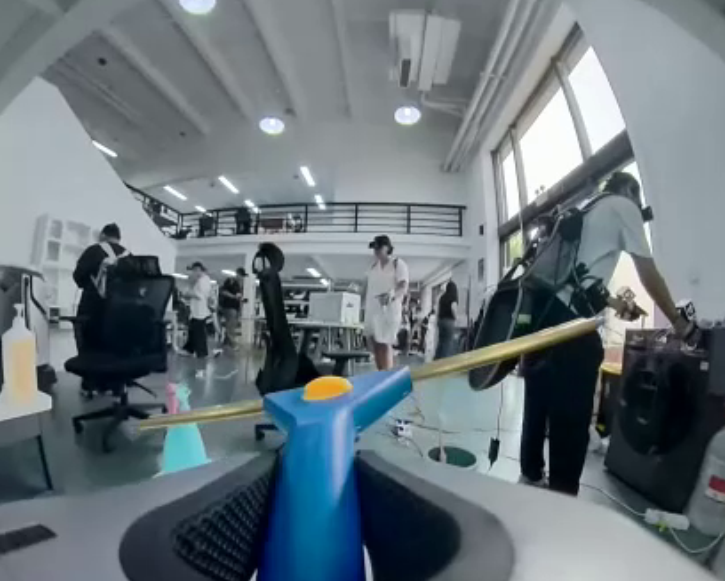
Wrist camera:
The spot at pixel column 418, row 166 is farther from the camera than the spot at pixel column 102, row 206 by 12.4 ft.
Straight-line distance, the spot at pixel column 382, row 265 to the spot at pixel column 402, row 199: 14.6 ft.
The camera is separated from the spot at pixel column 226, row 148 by 21.3 ft.
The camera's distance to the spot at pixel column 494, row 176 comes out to 18.1 ft.
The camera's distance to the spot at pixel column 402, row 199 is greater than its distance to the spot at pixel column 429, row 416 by 14.7 ft.
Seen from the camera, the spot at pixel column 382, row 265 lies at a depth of 9.2 ft.
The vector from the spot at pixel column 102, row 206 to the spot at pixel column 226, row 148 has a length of 14.8 ft.
